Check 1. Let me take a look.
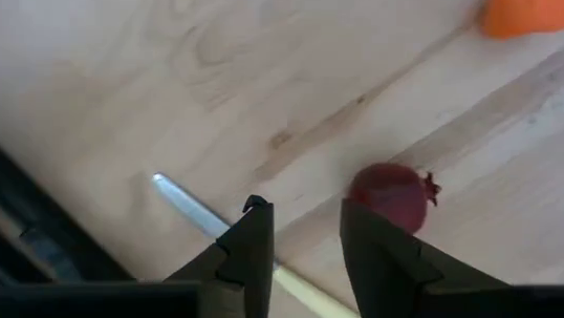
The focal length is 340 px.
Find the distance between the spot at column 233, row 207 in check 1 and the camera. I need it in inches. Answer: ~9.7 inches.
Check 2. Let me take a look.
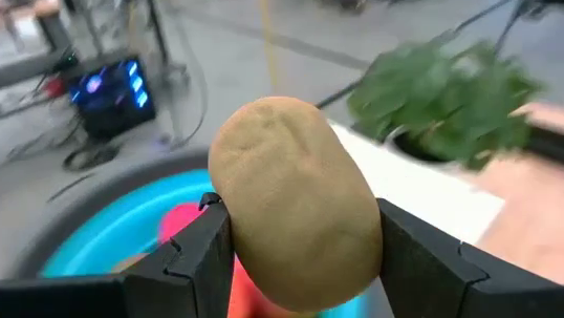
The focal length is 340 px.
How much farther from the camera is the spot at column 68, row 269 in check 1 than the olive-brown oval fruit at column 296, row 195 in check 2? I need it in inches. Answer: 5.8 inches.
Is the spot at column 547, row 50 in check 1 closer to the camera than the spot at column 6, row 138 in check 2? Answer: Yes.
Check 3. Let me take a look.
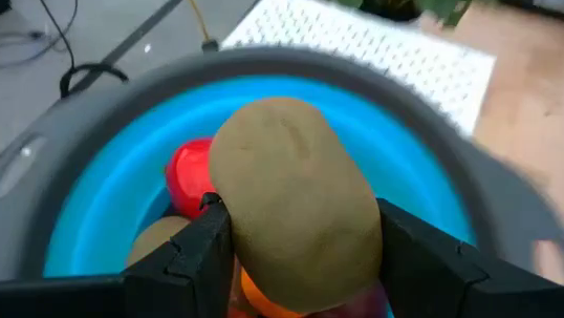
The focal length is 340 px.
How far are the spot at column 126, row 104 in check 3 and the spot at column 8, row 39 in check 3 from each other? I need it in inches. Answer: ~84.9 inches.
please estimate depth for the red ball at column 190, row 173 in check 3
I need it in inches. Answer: ~6.7 inches.
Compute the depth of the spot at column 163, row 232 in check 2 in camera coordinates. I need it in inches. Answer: ~9.0 inches.
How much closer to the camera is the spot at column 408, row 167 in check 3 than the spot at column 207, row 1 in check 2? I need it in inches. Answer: 191.5 inches.
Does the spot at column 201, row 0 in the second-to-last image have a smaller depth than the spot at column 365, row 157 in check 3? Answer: No.
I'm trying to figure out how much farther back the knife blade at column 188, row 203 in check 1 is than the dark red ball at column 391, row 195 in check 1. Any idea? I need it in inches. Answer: ~1.7 inches.
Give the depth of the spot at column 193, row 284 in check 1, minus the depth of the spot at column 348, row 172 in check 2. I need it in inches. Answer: -2.4 inches.
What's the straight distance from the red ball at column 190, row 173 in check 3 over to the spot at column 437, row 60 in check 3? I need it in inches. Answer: ~9.3 inches.
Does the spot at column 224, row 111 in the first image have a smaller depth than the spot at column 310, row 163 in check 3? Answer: No.
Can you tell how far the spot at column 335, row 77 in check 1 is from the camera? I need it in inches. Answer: ~8.4 inches.
